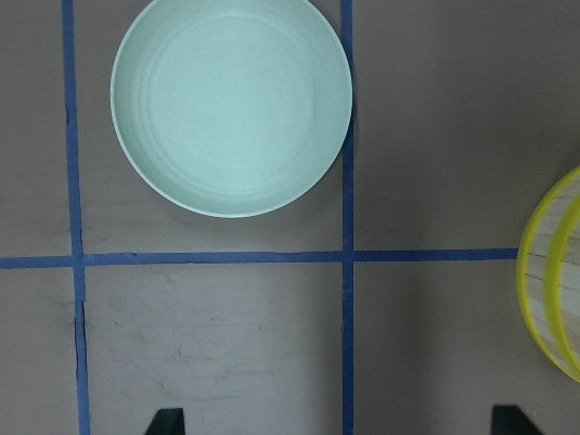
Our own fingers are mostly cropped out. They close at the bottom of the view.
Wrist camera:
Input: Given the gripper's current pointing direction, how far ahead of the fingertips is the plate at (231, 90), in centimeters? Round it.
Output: 29 cm more.
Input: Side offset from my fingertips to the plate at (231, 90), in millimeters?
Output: It comes to 69 mm to the left.
